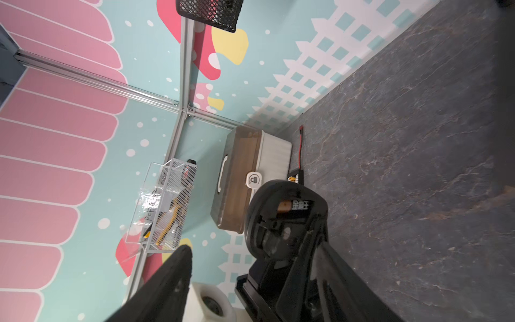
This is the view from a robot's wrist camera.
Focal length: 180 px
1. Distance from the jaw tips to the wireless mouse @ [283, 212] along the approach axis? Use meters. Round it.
0.04
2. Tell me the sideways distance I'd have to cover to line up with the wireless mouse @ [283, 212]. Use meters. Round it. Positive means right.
+0.02
